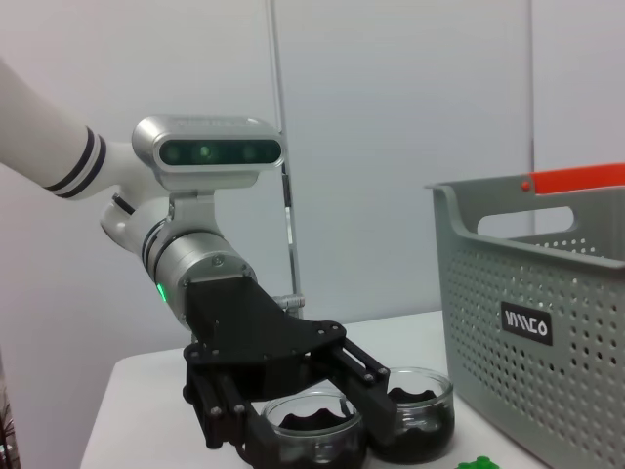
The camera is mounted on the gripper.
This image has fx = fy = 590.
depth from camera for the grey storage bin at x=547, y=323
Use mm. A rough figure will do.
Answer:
about 393 mm
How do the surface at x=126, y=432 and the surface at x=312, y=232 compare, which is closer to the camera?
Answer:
the surface at x=126, y=432
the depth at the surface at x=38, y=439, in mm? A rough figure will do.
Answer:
about 772 mm
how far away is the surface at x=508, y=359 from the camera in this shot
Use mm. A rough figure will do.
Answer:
about 444 mm
